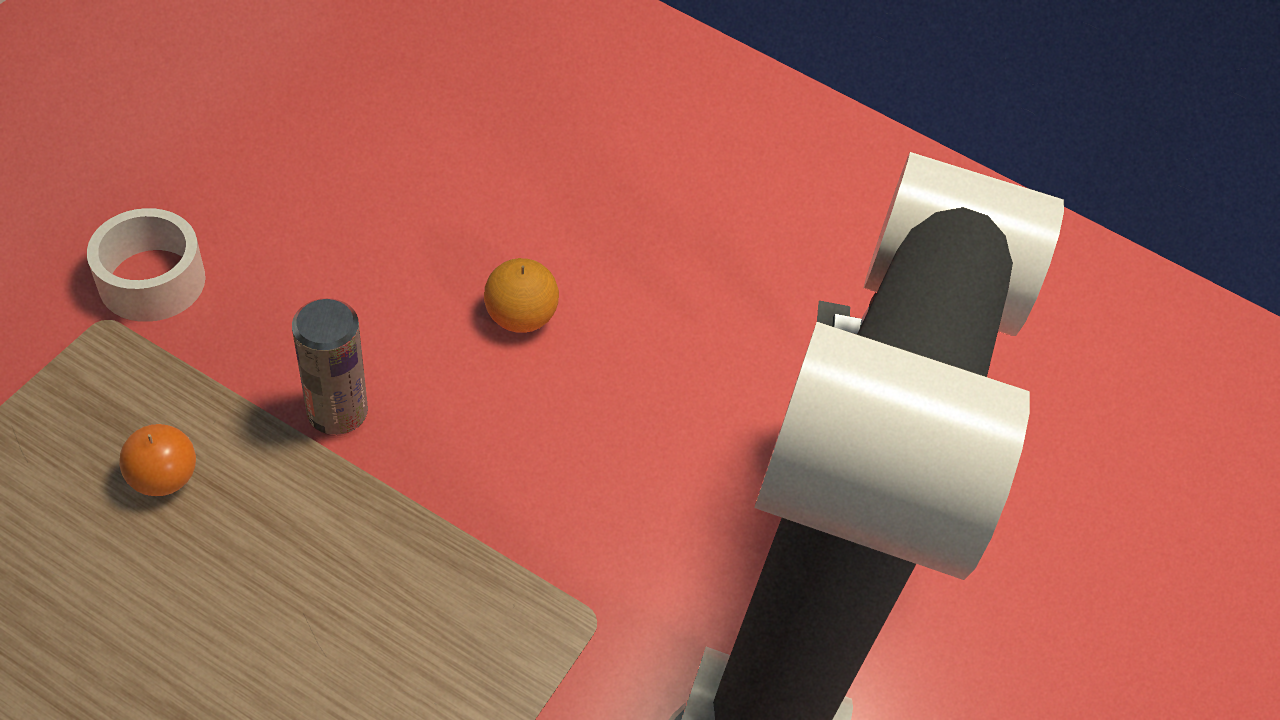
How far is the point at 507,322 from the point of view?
1.238m

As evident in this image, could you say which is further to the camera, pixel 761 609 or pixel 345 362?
pixel 345 362

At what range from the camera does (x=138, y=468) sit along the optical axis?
109.2cm

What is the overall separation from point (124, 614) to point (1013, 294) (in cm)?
72.0

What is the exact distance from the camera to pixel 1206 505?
4.060ft

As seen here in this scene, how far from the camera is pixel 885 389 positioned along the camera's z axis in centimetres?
65.1

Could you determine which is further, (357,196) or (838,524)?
(357,196)

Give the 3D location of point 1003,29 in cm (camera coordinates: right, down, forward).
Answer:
(71.8, -65.2, 267.1)

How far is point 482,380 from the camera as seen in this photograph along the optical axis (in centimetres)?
123.6

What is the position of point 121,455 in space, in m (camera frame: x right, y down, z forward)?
(-0.423, 0.078, 1.103)

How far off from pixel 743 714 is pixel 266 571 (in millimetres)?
441

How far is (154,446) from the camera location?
1096mm

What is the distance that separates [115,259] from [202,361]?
14.2 cm

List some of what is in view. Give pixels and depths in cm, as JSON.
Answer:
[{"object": "can", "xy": [330, 365], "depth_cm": 109.8}]

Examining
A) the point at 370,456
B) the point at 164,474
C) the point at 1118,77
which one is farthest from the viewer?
the point at 1118,77

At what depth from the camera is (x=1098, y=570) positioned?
118.6 centimetres

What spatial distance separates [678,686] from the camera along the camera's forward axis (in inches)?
42.63

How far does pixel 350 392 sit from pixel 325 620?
0.190 meters
